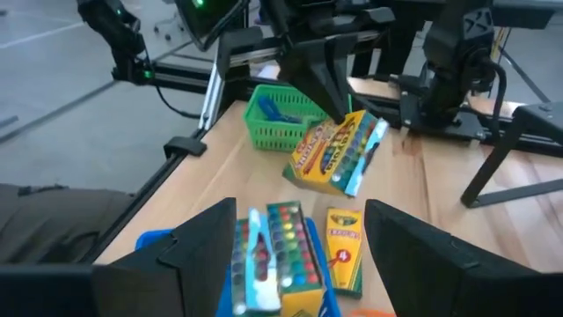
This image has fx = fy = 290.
more distant: the spot at pixel (503,78) or the spot at pixel (98,109)	The spot at pixel (98,109)
larger camera distance the spot at pixel (334,163) or the spot at pixel (257,140)	The spot at pixel (257,140)
farther from camera (the spot at pixel (474,224) vs the spot at pixel (259,109))	The spot at pixel (259,109)
the spot at pixel (514,239) camera distance	31.9 cm
3D dist the spot at pixel (98,109) to the spot at pixel (257,140)	211.5 cm
the spot at pixel (503,78) / the spot at pixel (514,239) distance	23.0 cm
